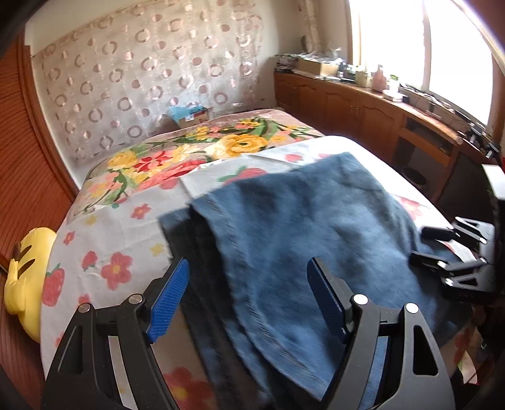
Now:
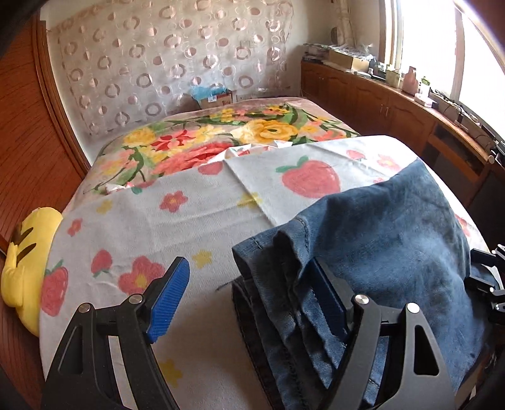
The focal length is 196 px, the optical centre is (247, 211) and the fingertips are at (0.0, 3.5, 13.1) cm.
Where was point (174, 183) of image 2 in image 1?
[142, 196]
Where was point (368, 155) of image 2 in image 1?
[307, 156]
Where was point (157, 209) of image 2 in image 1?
[128, 218]
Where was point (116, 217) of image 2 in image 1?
[100, 226]
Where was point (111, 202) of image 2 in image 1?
[96, 216]
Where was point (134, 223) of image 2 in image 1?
[113, 229]
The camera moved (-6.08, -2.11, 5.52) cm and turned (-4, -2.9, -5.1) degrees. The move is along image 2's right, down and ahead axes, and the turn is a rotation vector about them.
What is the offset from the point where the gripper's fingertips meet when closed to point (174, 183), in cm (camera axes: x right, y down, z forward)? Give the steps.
Match in image 1: (142, 196)
Lens distortion: too large to triangulate
Depth ≈ 23.5 cm
Right of the camera ≈ -9.4 cm
Down from the camera ≈ -3.6 cm
From the fingertips = (right, down, depth) − fingertips = (-9.4, -3.6, 23.5) − (0.0, 3.5, 13.1) = (-9.4, -7.1, 10.4) cm
Between the fingers? no
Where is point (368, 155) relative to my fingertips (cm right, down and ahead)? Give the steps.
Match in image 1: (307, 156)
Lens distortion: too large to triangulate
Depth ≈ 25.2 cm
Right of the camera ≈ 18.7 cm
Down from the camera ≈ -8.7 cm
From the fingertips = (right, down, depth) − fingertips = (18.7, -8.7, 25.2) − (0.0, 3.5, 13.1) = (18.7, -12.2, 12.1) cm
Between the fingers? no
